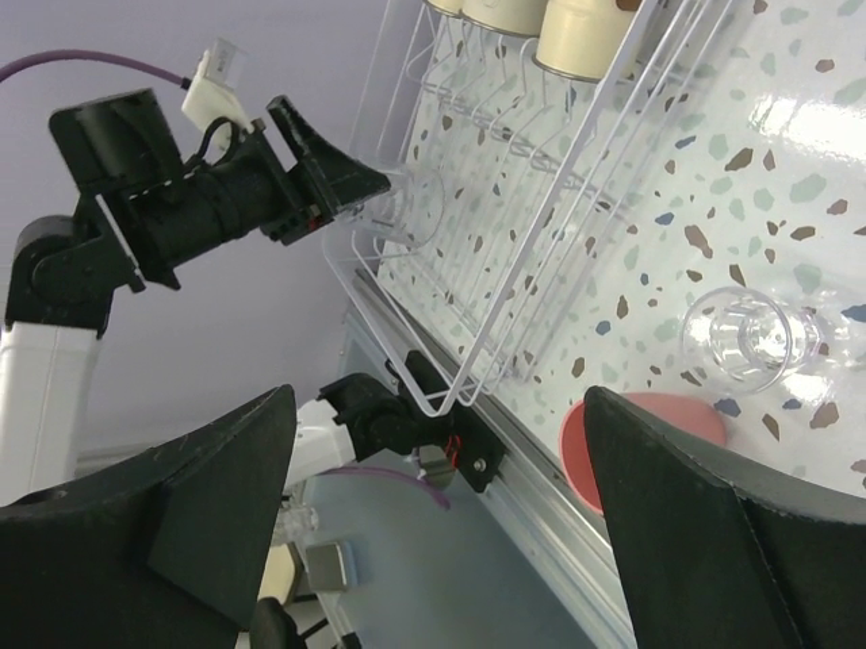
If the image centre were the origin and the x-axis pointed left, would the beige cup @ <585, 30>'s x value be positive or negative? Answer: negative
If a spotlight crossed the photo starting at the left edge, would it light the beige cup @ <585, 30> before or after lighting the centre? Answer: after
